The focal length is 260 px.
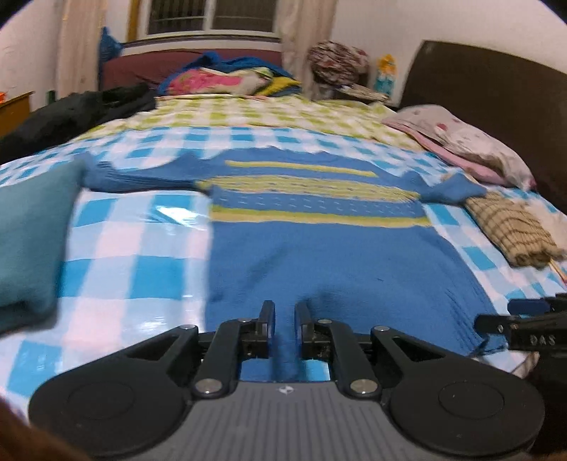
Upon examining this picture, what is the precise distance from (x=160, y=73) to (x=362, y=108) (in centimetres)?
159.3

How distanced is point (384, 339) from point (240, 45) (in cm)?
246.1

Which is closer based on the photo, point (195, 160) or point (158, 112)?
point (195, 160)

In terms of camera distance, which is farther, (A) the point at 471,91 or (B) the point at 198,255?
(A) the point at 471,91

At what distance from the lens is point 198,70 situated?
5.180ft

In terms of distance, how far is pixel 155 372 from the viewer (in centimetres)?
6.0

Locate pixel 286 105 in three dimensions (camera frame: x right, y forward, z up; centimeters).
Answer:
(0.3, 104.5, 61.4)

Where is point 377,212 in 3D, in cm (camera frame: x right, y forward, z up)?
(13.3, 37.0, 4.9)

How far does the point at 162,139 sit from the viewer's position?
0.531 metres

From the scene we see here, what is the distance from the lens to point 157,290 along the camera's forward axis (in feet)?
0.728

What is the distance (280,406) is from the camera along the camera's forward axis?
54 mm

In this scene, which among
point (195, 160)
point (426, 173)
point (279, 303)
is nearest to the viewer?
point (279, 303)

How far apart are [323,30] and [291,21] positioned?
0.342 m

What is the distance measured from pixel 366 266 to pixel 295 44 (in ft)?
7.406

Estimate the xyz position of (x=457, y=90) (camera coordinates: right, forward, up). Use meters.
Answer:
(0.920, 1.009, 0.835)

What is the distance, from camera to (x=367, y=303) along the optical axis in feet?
0.767

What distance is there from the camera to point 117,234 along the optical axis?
0.860ft

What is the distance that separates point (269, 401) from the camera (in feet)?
0.183

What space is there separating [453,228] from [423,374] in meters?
0.420

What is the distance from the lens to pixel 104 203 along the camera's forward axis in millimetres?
296

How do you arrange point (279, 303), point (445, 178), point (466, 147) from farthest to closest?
point (466, 147) → point (445, 178) → point (279, 303)

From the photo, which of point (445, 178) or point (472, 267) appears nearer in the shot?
point (472, 267)

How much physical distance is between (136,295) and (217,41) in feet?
7.804
